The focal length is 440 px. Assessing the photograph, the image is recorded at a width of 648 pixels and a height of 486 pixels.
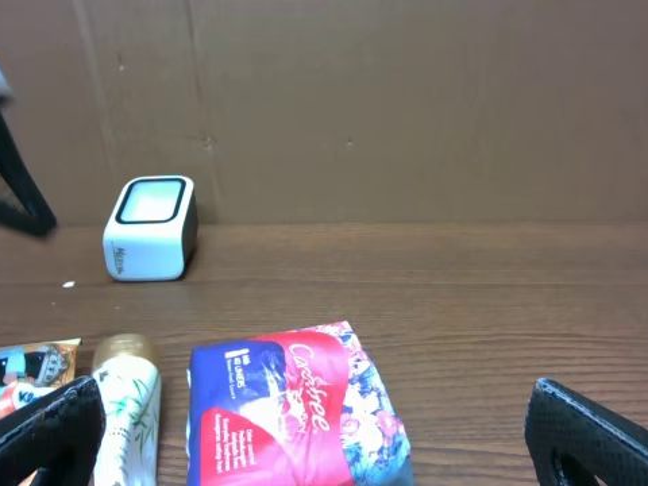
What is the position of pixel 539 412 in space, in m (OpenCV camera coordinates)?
(0.044, 0.035, 0.091)

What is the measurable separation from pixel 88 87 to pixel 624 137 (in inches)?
27.70

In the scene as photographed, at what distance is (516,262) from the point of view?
0.524 m

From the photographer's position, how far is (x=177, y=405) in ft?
1.089

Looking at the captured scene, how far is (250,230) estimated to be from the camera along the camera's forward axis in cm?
62.6

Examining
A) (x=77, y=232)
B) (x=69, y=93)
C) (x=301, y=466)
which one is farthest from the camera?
(x=77, y=232)

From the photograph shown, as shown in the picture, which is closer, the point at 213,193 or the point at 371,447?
the point at 371,447

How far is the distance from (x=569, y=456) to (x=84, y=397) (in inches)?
3.71

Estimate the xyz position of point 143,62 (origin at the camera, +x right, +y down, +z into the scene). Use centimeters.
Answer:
(-23.1, -23.1, 55.2)

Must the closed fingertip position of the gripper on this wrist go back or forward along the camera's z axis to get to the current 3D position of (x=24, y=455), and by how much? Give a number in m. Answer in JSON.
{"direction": "back", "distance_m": 0.026}

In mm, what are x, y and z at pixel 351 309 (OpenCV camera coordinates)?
(28, 67, 443)

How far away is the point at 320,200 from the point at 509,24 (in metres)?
0.317

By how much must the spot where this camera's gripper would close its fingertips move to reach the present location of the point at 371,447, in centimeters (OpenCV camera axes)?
(2.8, 7.4, 13.7)

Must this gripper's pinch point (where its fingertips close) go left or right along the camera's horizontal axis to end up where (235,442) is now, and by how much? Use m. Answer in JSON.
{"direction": "left", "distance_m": 0.045}

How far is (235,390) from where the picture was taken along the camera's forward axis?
267 mm

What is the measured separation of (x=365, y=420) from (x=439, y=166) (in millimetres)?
428

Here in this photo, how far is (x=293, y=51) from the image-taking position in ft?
1.774

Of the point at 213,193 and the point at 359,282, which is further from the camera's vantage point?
the point at 213,193

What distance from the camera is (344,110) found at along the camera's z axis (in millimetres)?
570

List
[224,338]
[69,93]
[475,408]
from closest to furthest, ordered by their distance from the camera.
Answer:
[475,408], [224,338], [69,93]

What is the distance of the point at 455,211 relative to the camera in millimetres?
626

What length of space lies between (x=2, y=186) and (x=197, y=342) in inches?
9.17

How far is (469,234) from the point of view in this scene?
596 mm

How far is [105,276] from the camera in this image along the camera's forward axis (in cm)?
51.2

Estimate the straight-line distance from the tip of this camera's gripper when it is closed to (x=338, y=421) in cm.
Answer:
16.3

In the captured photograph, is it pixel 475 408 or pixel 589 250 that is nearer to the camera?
pixel 475 408

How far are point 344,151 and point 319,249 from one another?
13.8 centimetres
